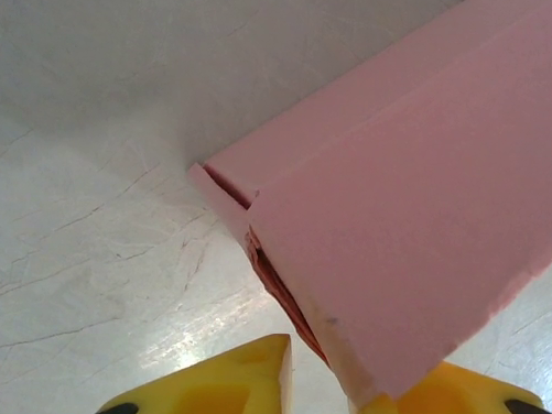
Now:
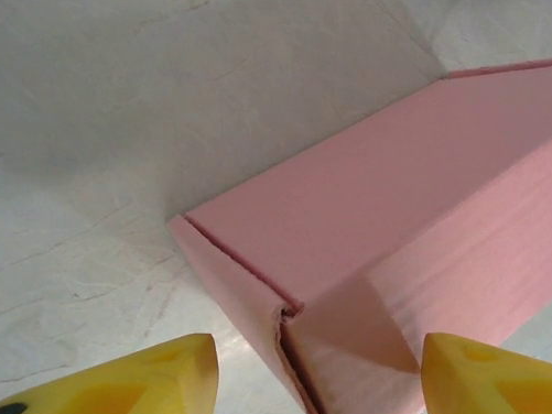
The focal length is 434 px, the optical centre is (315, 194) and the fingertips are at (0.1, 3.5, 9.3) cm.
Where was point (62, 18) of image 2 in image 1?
out of view
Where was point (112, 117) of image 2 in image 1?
[131, 82]
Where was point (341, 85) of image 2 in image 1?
[359, 28]
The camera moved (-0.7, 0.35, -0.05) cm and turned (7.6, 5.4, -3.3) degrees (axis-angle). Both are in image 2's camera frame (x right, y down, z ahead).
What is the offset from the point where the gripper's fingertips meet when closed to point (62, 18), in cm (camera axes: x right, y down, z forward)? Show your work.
Match in image 1: out of view, so can't triangulate
Estimated depth ~ 14.6 cm
Right of the camera = (x - centre x) * depth / focal length = (62 - 315) * 14.6 / 434 = -8.5 cm
Down from the camera = (y - centre y) * depth / focal length = (18 - 194) * 14.6 / 434 = -5.9 cm
From the fingertips = (right, down, depth) - fingertips = (-8.5, -5.9, 14.6) - (0.1, 3.5, 9.3) = (-8.6, -9.4, 5.3) cm
Would closing now pinch that exact spot? no
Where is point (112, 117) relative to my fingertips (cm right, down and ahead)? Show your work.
Match in image 1: (131, 82)
Lens distortion: small
Corrected for the turn = (131, 82) rotated by (-7.6, -5.4, 3.3) degrees = (92, 126)
Disparity in x = 92 - 112 = -20 px
Pixels from centre = 92 - 315 = -223 px
Depth = (focal length * move right - pixels from centre * move ahead) / disparity = (434 * (-0.7) - (-223) * (-0.05)) / (-20) = (-303.8 - 11.15) / (-20) = -314.95 / (-20) = 15.7 cm
Right of the camera = (x - centre x) * depth / focal length = (112 - 315) * 15.7 / 434 = -7.3 cm
Down from the camera = (y - centre y) * depth / focal length = (117 - 194) * 15.7 / 434 = -2.8 cm
From the fingertips = (right, down, depth) - fingertips = (-7.3, -2.8, 15.7) - (0.1, 3.5, 9.3) = (-7.4, -6.3, 6.4) cm
Would closing now pinch that exact spot? no
